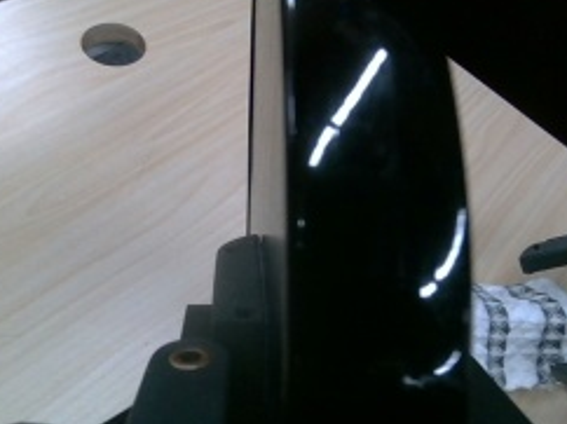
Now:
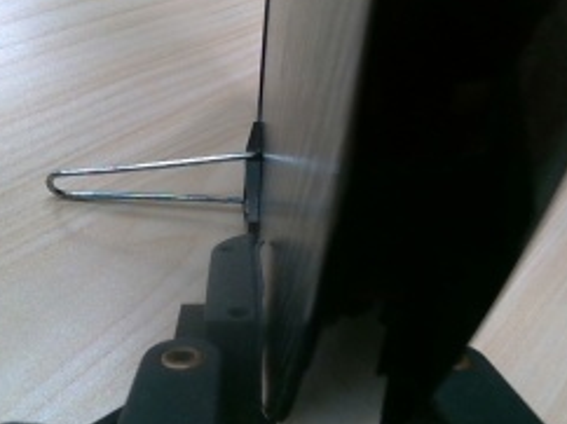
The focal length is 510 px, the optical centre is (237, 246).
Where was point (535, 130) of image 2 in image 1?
on the gripper
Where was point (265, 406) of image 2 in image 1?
on the gripper
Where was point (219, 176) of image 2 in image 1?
out of view
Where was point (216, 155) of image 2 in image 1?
out of view
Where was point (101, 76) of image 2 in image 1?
[98, 352]
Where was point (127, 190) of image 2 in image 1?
out of view
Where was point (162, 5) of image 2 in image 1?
[146, 260]
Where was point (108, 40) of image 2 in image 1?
[103, 311]
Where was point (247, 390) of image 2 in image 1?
on the gripper
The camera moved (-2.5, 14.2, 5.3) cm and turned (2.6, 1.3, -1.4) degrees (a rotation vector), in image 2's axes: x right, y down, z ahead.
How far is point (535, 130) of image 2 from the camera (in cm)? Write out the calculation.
In image 1: it moves with the camera, so can't triangulate
Estimated depth ≈ 3.8 cm
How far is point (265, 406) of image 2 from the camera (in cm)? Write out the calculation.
In image 1: it moves with the camera, so can't triangulate
Estimated depth ≈ 7.6 cm
